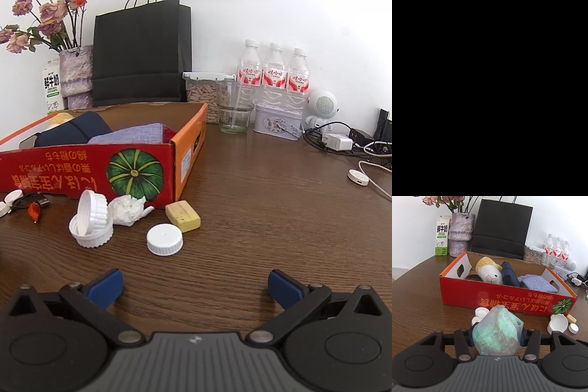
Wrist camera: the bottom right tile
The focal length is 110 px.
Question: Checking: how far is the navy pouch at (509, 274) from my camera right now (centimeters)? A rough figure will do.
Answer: The distance from the camera to the navy pouch at (509, 274) is 24 cm.

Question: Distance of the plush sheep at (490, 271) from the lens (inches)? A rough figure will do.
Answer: The camera is separated from the plush sheep at (490, 271) by 11 in.

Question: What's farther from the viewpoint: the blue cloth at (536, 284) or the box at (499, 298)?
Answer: Of the blue cloth at (536, 284) and the box at (499, 298), the one farther from the camera is the blue cloth.

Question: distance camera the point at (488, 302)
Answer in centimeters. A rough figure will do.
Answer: The point at (488, 302) has a depth from the camera of 23 cm.

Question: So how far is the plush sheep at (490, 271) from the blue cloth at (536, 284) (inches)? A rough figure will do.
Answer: The estimated distance from the blue cloth at (536, 284) to the plush sheep at (490, 271) is 5 in.

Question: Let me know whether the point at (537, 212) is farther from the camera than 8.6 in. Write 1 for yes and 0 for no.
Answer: 1

